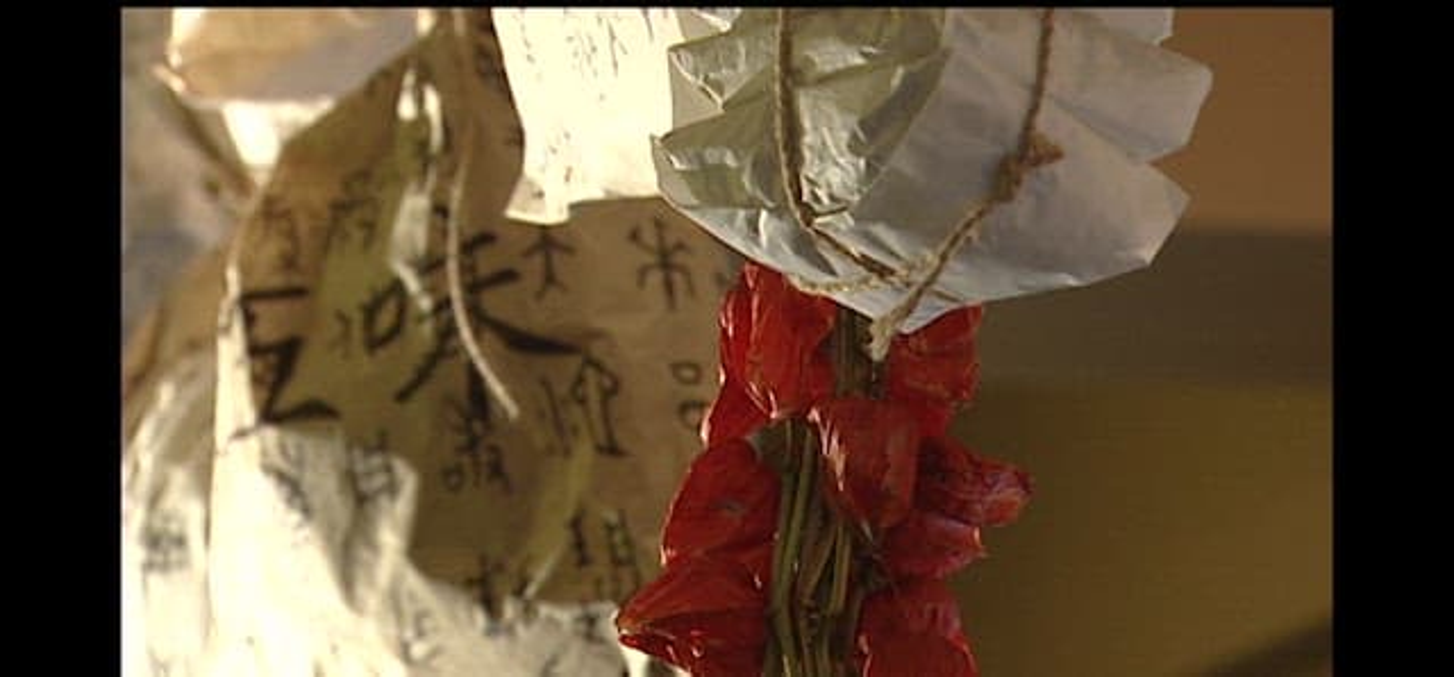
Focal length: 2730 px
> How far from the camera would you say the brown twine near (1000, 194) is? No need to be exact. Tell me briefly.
Estimated at 0.89 metres.
